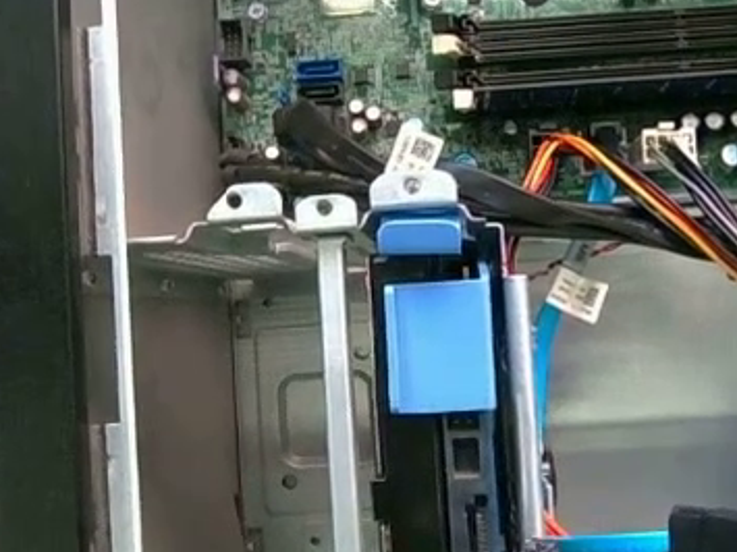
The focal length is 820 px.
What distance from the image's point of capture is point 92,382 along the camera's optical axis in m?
0.16

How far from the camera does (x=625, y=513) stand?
0.31 m

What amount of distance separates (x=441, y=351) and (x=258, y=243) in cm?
6.1

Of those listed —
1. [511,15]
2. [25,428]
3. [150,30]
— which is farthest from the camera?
[511,15]

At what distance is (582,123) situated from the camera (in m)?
0.30

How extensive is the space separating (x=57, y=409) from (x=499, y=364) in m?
0.09

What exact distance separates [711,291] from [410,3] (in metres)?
0.16

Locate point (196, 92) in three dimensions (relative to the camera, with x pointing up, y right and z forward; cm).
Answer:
(6.3, -5.9, 29.0)

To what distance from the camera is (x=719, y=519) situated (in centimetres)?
11.0

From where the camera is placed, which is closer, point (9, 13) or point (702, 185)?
point (9, 13)

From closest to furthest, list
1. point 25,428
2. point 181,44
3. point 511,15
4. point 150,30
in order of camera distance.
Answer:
point 25,428 < point 150,30 < point 181,44 < point 511,15

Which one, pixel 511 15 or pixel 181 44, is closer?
pixel 181 44

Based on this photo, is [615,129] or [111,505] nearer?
[111,505]

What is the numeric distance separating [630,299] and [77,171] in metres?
0.22

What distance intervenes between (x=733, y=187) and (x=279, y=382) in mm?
189

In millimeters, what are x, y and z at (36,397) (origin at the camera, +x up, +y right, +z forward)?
(-22, -60, 156)

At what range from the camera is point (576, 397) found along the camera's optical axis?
31.7 centimetres

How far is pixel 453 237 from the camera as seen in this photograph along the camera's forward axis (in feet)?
0.52

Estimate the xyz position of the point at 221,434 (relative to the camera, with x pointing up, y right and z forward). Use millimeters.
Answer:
(-57, -52, 299)

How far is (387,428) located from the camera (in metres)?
0.17

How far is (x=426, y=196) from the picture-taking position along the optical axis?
6.45 inches

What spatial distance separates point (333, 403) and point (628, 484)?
0.615ft

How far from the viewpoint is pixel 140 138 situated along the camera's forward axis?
9.17 inches
